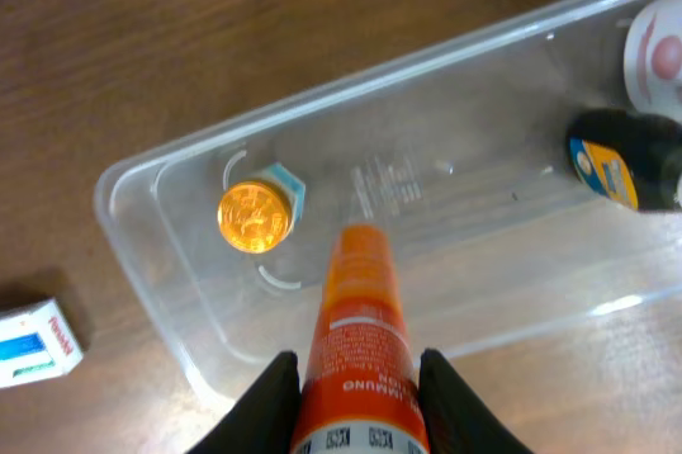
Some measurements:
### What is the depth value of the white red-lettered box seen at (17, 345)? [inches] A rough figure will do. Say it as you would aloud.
eleven inches

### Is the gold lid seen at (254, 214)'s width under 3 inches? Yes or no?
yes

